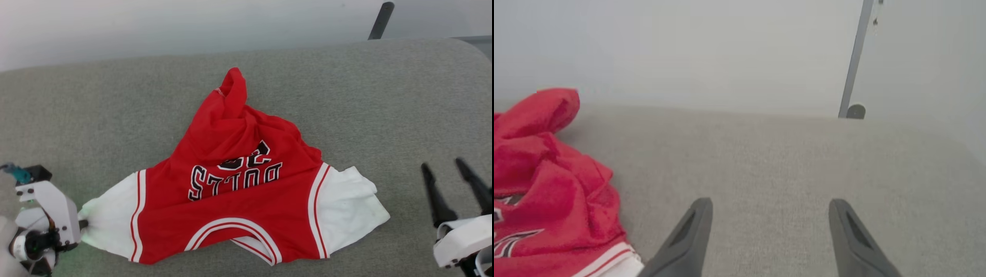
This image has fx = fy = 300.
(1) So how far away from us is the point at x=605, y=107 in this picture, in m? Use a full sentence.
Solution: The point at x=605, y=107 lies at roughly 0.469 meters from the camera.
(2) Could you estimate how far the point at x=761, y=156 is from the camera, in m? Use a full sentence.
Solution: The camera's distance to the point at x=761, y=156 comes out to 0.359 meters.
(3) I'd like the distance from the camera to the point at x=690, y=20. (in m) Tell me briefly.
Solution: The scene depth at the point at x=690, y=20 is 0.564 meters.
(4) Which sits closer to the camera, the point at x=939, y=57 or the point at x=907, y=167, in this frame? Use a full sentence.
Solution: Between the point at x=939, y=57 and the point at x=907, y=167, the one more in the foreground is the point at x=907, y=167.
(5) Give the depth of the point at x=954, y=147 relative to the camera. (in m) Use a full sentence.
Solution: The camera is separated from the point at x=954, y=147 by 0.400 meters.
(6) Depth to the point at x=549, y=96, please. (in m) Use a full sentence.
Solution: Seen from the camera, the point at x=549, y=96 lies at a depth of 0.341 meters.
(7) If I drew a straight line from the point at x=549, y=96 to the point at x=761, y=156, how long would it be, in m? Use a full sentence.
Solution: The actual distance between the point at x=549, y=96 and the point at x=761, y=156 is close to 0.243 meters.
